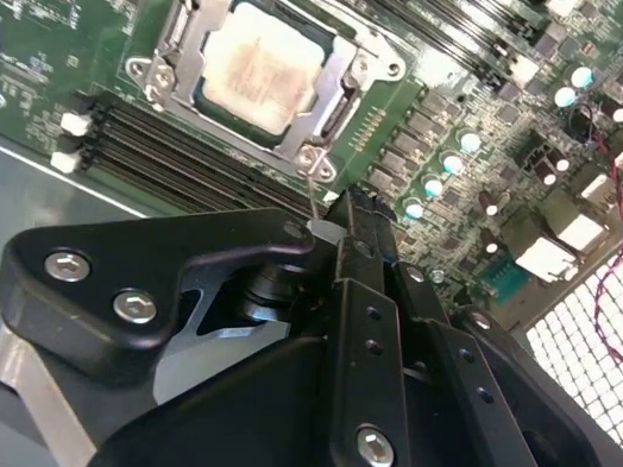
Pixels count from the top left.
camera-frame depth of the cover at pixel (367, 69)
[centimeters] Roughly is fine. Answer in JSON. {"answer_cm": 19}
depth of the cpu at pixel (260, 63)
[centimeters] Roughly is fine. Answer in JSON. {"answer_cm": 19}
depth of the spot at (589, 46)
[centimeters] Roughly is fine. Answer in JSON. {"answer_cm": 19}
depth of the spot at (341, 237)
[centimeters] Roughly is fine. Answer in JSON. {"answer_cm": 13}
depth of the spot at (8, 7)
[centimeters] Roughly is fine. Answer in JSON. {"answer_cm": 20}
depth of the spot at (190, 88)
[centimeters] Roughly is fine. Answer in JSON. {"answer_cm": 20}
